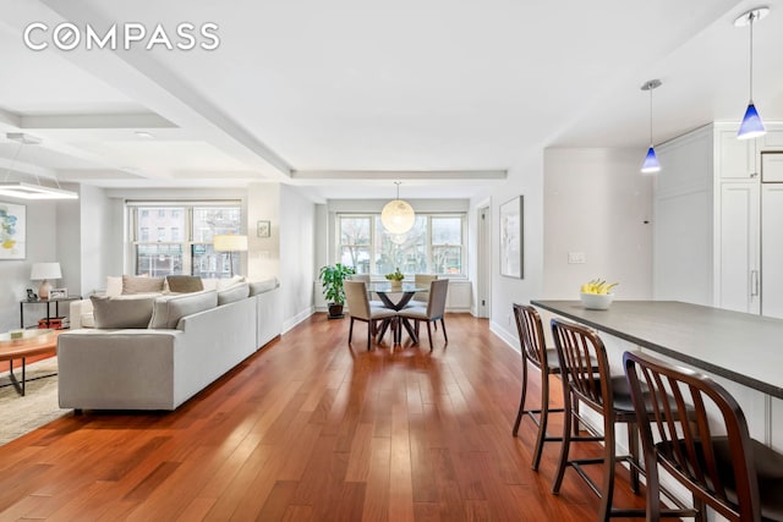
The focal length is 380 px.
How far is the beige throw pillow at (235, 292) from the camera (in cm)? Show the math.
Edges: (217, 298), (249, 288)
Real size ≈ 35.6 cm
Size in the image = √((249 − 217)² + (298 − 288)²) = 34 px
Distance = focal length × real size / size in the image = 380 × 35.6 / 34 = 397.9 cm
